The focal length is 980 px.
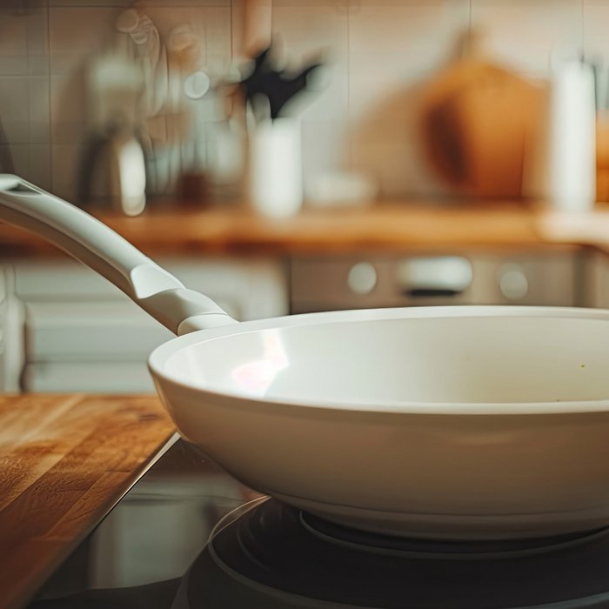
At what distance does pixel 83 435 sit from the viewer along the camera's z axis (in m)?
0.55

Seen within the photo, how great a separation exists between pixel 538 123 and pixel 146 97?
93cm

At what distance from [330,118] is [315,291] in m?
0.80

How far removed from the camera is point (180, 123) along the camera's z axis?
2355 mm

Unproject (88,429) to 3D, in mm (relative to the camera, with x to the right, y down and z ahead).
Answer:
(-125, 72, 566)

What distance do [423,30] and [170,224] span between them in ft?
3.10

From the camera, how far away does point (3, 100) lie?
2410 mm

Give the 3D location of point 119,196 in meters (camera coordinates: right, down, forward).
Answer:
(-0.40, -0.24, 2.13)

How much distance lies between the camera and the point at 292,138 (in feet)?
6.77

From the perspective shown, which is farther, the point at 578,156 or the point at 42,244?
the point at 578,156

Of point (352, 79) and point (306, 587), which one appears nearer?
point (306, 587)

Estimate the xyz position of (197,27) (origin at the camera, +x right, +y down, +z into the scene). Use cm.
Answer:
(-26, -67, 236)

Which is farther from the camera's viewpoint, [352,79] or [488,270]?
[352,79]

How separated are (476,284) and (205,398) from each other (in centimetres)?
145

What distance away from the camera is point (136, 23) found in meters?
2.35

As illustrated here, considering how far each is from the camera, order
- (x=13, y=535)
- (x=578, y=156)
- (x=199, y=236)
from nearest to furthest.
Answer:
(x=13, y=535) < (x=199, y=236) < (x=578, y=156)

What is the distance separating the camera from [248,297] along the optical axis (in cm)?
170

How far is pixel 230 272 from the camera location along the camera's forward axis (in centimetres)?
170

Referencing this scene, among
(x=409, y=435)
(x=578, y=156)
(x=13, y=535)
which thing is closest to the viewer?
(x=409, y=435)

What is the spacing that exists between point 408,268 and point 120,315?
20.5 inches

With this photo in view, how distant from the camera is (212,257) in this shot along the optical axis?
1695 mm

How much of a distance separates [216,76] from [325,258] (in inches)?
33.8

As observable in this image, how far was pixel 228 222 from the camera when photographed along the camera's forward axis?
5.87 feet
